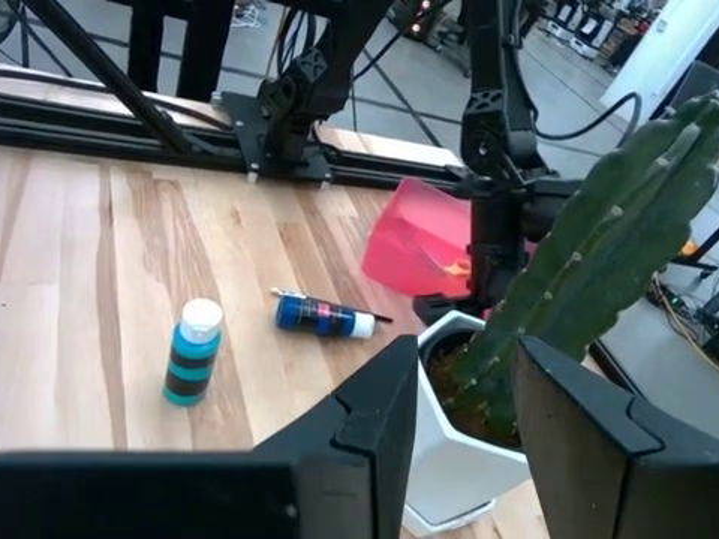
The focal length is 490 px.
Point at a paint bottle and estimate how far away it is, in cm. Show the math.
Location: (196, 337)
Opposite edges: (172, 348), (214, 356)
Size in the image = √((214 − 172)² + (356 − 348)²) = 43 px
Real size ≈ 3.1 cm
Distance = focal length × real size ÷ size in the image = 490 × 3.1 ÷ 43 = 35.3 cm
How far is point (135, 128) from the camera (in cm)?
61.6
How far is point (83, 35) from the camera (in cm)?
48.3
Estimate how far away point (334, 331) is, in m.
0.51
